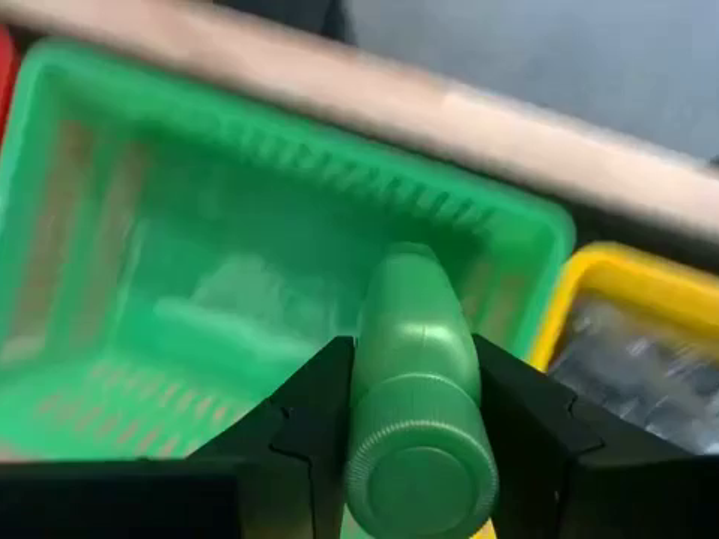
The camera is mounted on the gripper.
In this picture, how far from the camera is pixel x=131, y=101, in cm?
14.2

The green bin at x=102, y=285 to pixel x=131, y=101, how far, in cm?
7.8

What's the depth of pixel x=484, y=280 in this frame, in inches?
6.8

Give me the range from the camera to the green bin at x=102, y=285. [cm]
18.7

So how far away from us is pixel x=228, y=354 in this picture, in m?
0.191

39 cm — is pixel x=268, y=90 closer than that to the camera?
yes

